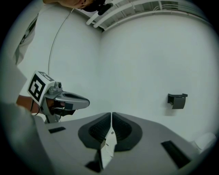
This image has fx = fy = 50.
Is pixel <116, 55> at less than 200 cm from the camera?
Yep.
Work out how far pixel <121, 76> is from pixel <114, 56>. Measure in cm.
~37.7 cm.
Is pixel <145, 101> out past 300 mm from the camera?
Yep.
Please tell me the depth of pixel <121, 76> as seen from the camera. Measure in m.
~0.679 m.
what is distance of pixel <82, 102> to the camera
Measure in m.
~0.134 m.
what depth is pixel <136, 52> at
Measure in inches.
~21.7 in.
